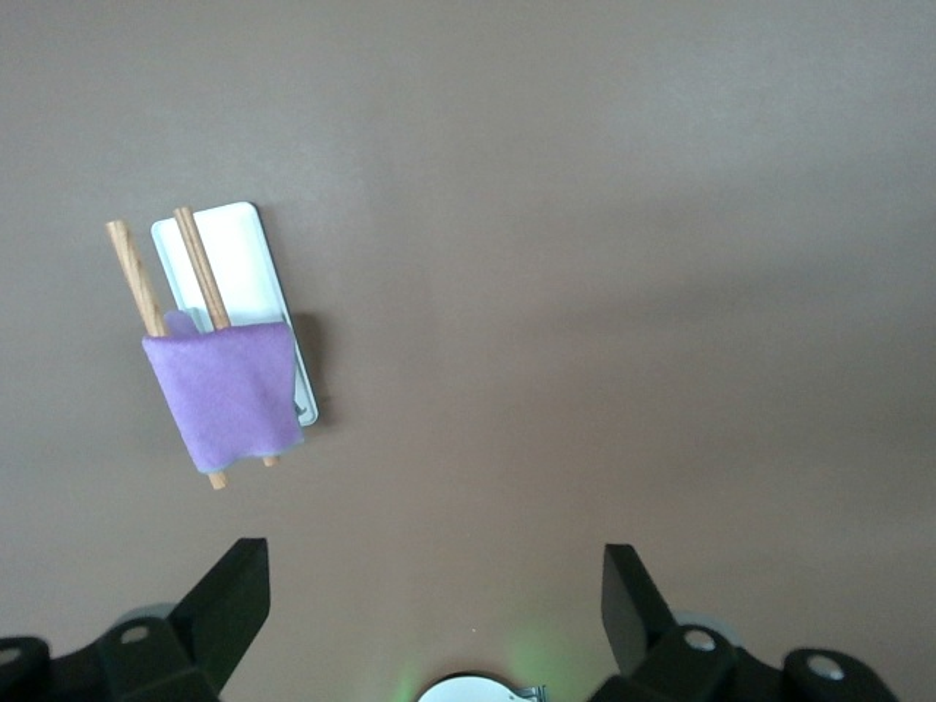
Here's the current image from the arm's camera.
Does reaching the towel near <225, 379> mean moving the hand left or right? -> left
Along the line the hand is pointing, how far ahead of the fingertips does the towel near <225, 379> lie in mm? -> 322 mm
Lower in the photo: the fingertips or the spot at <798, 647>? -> the spot at <798, 647>
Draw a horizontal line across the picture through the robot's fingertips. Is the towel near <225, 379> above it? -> yes
